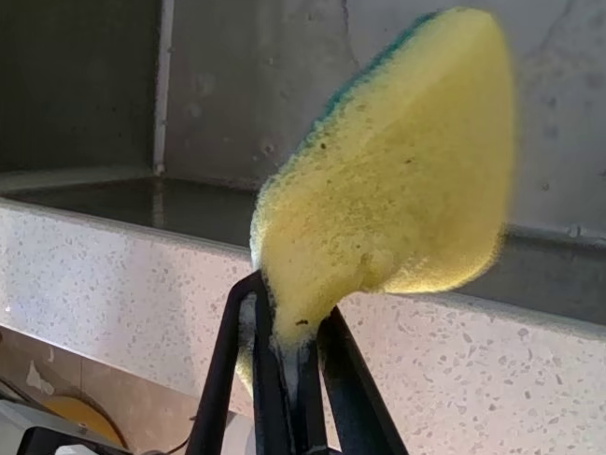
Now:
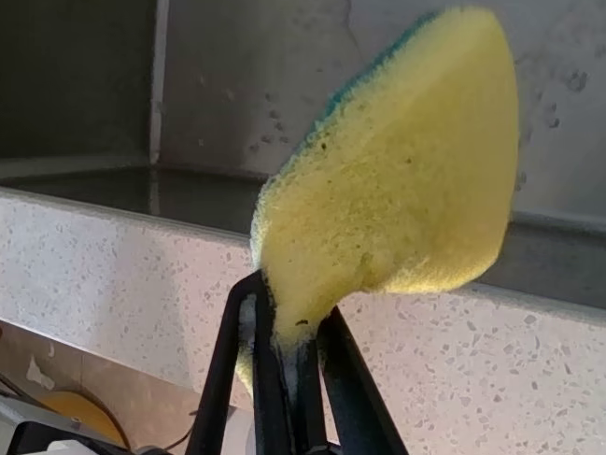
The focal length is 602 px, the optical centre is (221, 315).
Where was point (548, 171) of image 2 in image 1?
[541, 186]
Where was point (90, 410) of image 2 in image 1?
[90, 415]
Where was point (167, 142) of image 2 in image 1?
[171, 154]
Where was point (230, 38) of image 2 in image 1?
[233, 54]
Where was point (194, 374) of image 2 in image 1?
[199, 381]
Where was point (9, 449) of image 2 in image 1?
[18, 454]
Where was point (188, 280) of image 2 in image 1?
[194, 292]
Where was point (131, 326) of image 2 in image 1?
[138, 335]
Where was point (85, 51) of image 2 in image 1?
[92, 66]
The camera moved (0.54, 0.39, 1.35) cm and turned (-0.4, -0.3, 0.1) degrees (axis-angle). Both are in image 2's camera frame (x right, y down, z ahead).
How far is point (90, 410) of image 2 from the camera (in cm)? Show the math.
Same point in image 1: (90, 415)
Lens distortion: small
Without the rotation = (90, 415) rotated by (0.4, 0.3, -0.1) degrees = (94, 411)
Disparity in x = 94 - 90 = 4 px, too small to triangulate
Depth ~ 177.6 cm
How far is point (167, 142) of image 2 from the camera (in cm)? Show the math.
Same point in image 1: (171, 154)
Lens distortion: small
Without the rotation = (171, 154) rotated by (0.4, 0.3, -0.1) degrees = (174, 150)
Disparity in y = 150 - 142 = 8 px, too small to triangulate
Depth ~ 62.3 cm
